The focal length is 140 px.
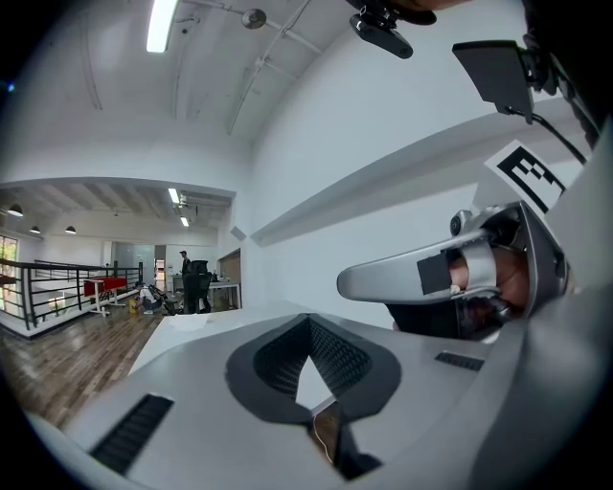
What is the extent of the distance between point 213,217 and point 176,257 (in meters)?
1.944

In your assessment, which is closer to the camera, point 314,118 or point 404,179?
point 404,179

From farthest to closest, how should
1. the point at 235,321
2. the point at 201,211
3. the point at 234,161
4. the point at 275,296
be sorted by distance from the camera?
1. the point at 201,211
2. the point at 234,161
3. the point at 275,296
4. the point at 235,321

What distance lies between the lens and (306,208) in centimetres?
100.6

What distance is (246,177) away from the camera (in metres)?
1.959

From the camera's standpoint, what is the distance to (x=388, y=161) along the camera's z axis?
494 mm

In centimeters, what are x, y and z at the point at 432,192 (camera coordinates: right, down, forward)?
(51.2, -20.8, 45.8)

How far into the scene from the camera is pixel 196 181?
1.539 m

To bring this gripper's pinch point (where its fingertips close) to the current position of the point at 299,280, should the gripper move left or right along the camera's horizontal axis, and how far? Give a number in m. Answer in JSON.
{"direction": "left", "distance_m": 0.060}

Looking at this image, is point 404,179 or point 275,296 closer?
point 404,179

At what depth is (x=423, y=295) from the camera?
6.3 cm

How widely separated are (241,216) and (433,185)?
1.979 m

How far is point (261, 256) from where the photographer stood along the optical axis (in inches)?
72.83

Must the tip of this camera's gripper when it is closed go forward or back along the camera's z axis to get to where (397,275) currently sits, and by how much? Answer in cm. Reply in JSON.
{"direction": "back", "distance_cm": 3.6}

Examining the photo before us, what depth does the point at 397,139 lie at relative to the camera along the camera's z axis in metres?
0.425

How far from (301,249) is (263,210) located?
0.612m

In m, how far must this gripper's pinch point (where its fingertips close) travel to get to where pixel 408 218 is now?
0.638

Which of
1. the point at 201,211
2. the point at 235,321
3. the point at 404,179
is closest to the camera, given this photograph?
the point at 404,179

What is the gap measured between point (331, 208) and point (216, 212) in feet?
16.179

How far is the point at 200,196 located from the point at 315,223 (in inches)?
139.74

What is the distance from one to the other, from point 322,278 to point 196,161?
2.162 meters

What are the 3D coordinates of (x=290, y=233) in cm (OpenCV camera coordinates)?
(-13.4, -10.2, 129.7)

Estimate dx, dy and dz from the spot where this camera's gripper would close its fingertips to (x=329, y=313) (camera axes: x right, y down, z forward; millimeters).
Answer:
(148, 408, 796)

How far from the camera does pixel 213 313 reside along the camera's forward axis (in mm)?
901

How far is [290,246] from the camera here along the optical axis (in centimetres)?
129.3

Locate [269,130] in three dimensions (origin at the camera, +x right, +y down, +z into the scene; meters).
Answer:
(-0.444, -1.410, 1.502)

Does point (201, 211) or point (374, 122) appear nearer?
point (374, 122)
